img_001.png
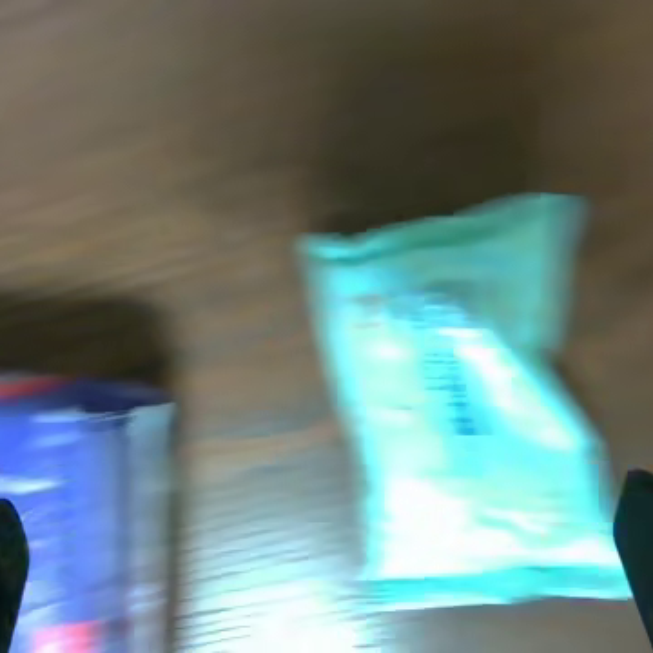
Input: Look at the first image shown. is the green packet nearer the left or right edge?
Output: Right
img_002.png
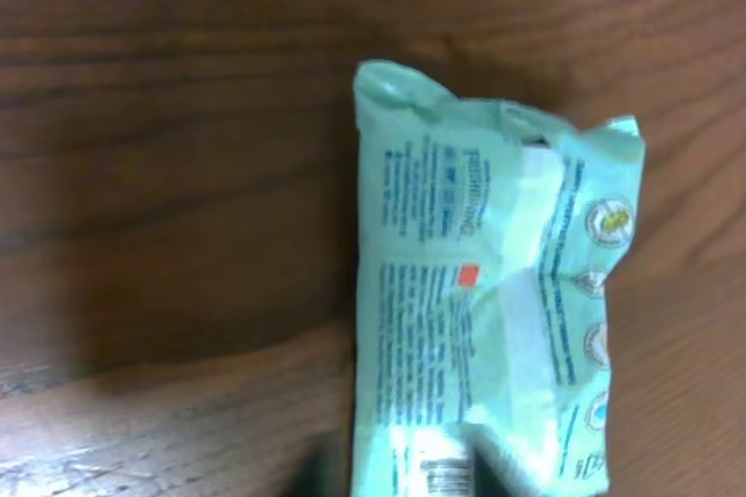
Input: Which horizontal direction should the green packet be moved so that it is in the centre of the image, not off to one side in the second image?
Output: Left
